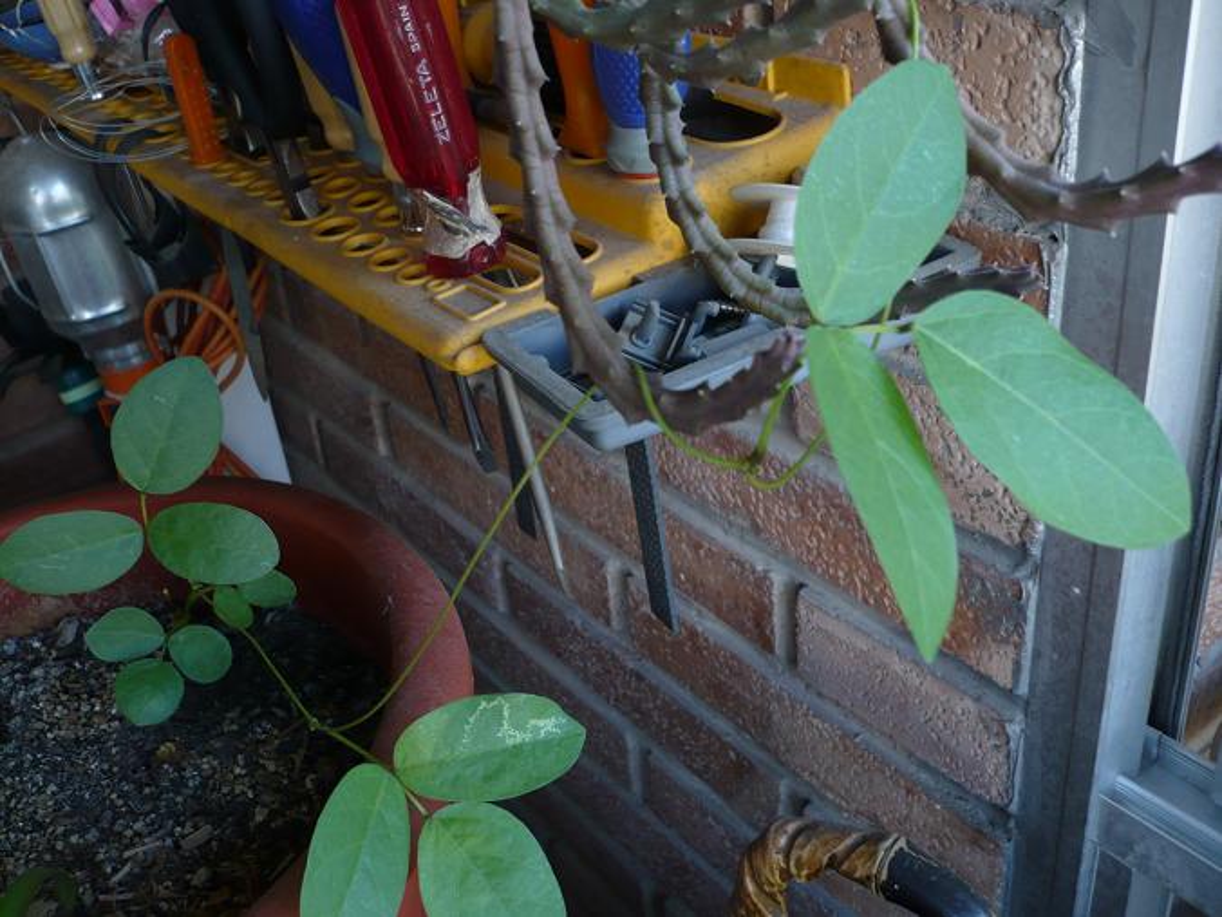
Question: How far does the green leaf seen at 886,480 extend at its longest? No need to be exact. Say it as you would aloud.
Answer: eighty-one millimetres

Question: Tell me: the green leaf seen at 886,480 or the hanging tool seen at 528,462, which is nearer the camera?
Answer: the green leaf

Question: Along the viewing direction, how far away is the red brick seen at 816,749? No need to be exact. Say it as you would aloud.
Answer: eight hundred ninety-five millimetres

